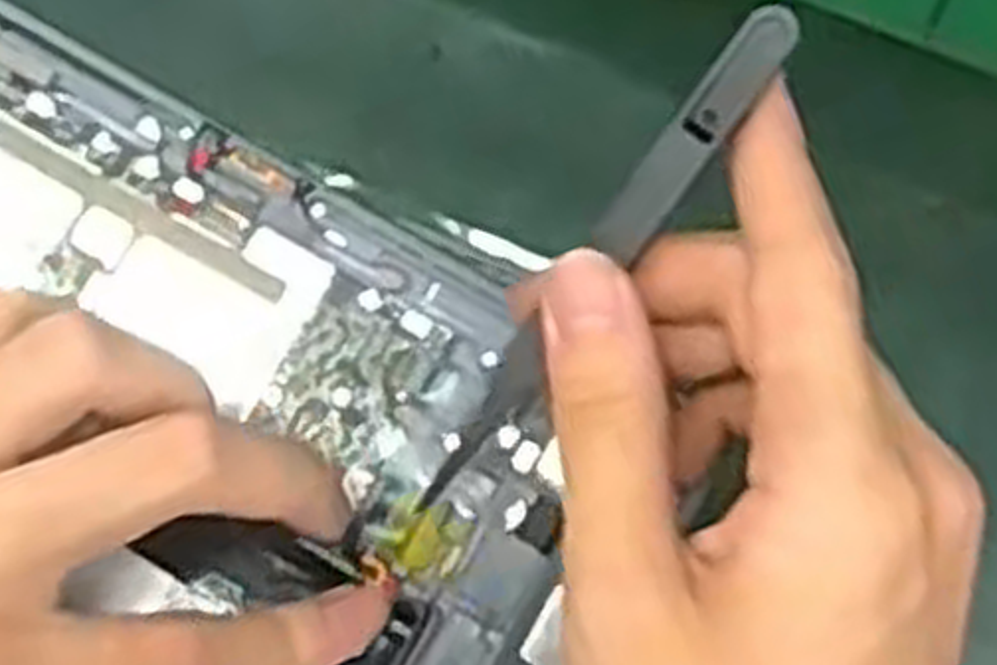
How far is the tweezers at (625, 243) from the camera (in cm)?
29.7
